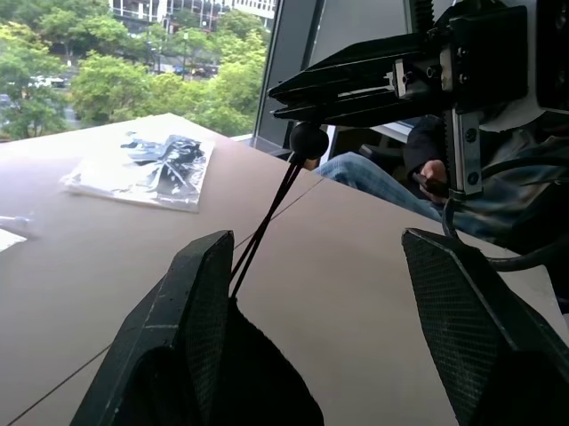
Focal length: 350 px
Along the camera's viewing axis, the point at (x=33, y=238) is 36.3 centimetres out.
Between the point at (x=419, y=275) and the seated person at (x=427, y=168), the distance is 88.5 centimetres.
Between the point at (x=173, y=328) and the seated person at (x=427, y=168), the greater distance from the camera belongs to the seated person at (x=427, y=168).
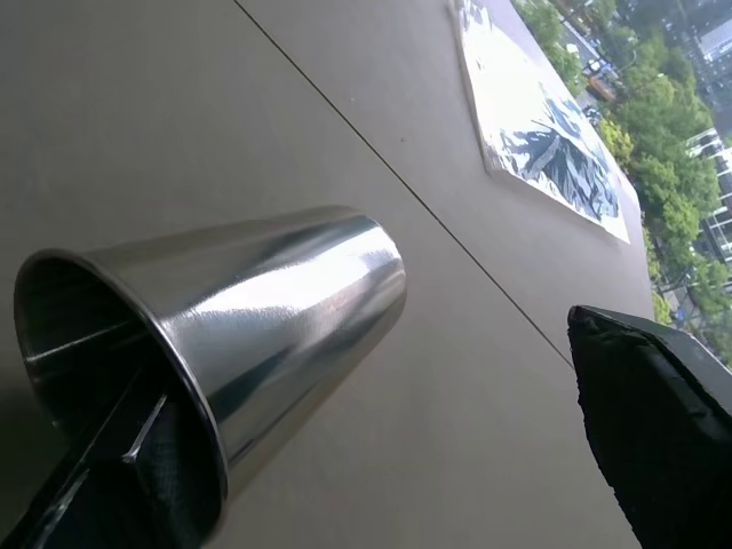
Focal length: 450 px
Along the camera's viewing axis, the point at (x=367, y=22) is 28.9 centimetres out.
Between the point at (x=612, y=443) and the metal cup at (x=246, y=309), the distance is 6.9 centimetres.
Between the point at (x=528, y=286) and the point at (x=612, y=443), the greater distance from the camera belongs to the point at (x=528, y=286).
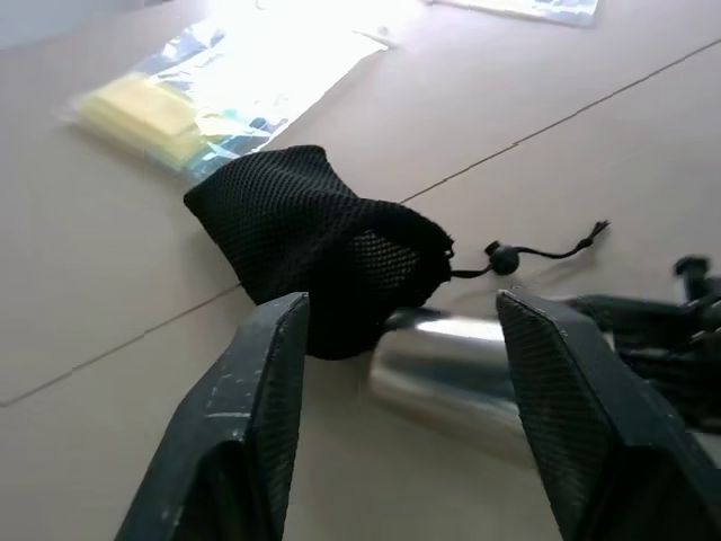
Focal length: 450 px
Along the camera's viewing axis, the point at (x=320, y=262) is 18.7 centimetres out.
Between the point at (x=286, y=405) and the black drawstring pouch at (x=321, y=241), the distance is 12.0 centimetres.
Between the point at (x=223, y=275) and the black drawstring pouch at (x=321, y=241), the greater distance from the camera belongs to the point at (x=223, y=275).
